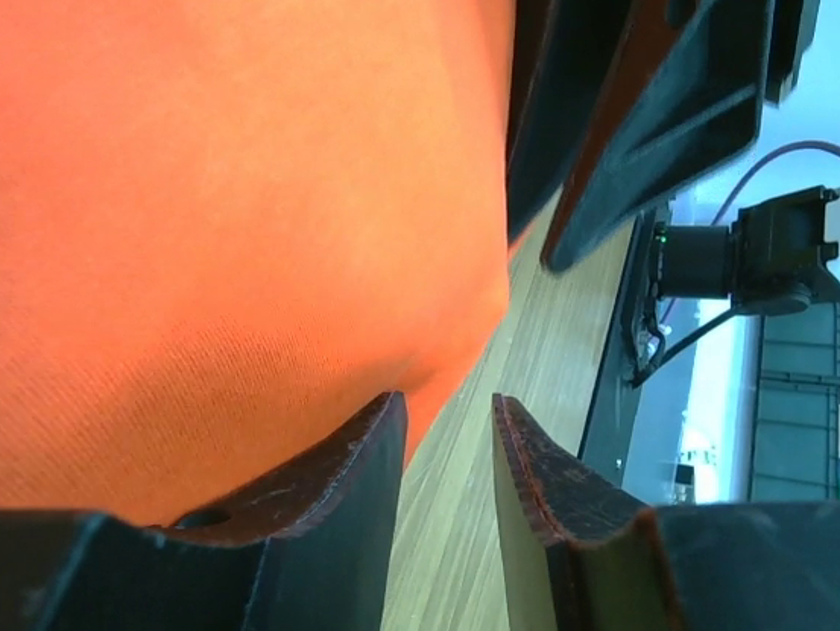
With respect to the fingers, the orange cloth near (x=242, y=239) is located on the left.
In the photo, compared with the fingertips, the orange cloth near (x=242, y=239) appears higher.
